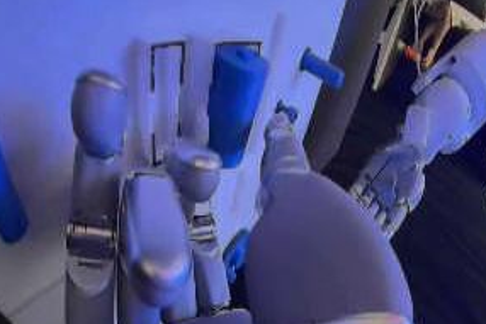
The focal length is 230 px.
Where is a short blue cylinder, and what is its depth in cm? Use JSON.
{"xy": [235, 102], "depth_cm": 12.4}
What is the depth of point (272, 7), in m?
0.154
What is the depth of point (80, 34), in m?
0.075
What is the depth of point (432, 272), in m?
0.882
